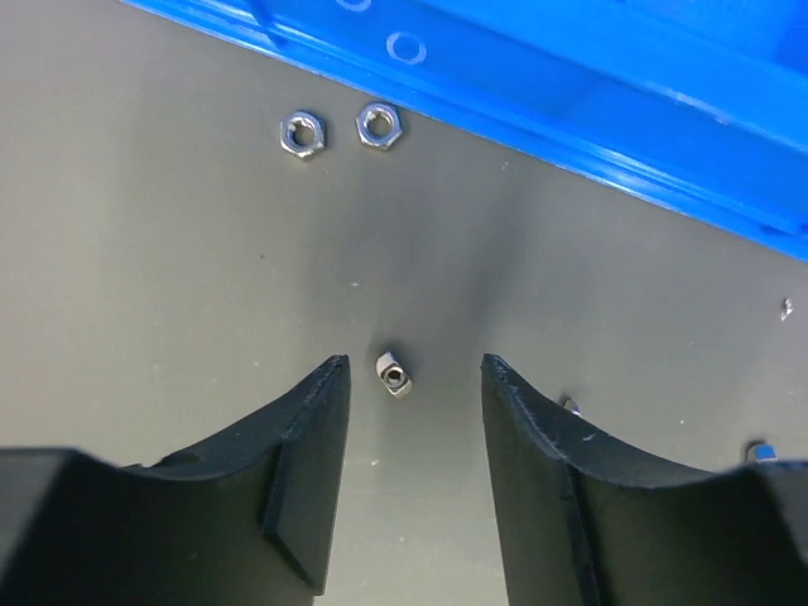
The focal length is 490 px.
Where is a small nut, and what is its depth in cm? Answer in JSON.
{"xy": [392, 373], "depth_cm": 16.5}
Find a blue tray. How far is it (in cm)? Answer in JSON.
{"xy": [700, 95], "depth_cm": 7.7}
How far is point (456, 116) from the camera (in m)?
0.15
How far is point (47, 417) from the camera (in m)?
0.17
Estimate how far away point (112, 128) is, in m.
0.16
